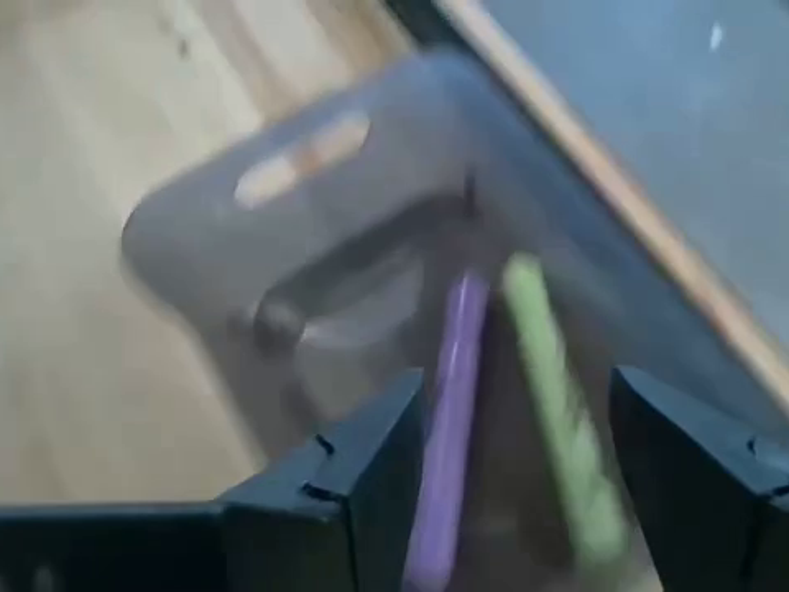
[request] Which side would I find the purple marker at [451, 395] on relative to my fingers, left or right?
[reply] left
[request] Q: in the gripper's frame, how should the end effector translate to align with the green marker at [559, 395]? Use inches. Round it. Number only. Count right and up as positive.
[reply] (+1, -2)
[request] vertical gripper-frame offset to the purple marker at [451, 395]? Use inches. Round it. Number only. Use signs: + is up.
[reply] -2
